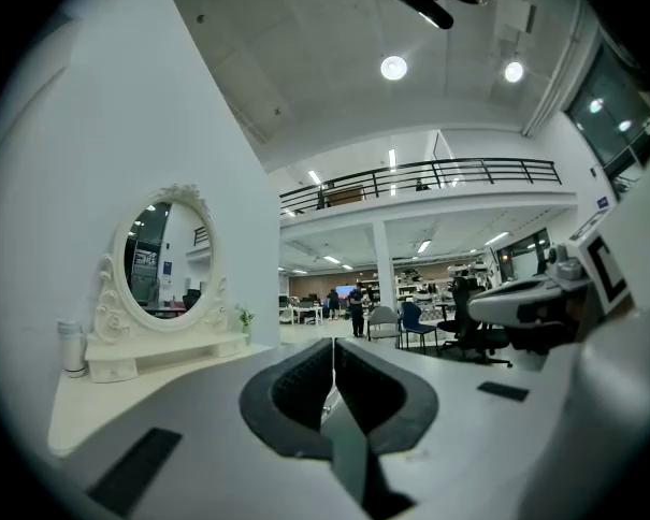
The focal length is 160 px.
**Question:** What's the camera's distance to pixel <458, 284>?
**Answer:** 60.4in.

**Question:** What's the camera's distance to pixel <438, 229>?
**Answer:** 131.8in.

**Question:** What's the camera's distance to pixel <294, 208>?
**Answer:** 158.8in.

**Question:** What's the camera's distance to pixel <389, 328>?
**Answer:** 93.1in.

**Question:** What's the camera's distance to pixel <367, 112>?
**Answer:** 123.3in.

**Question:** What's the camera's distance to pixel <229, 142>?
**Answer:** 36.1in.

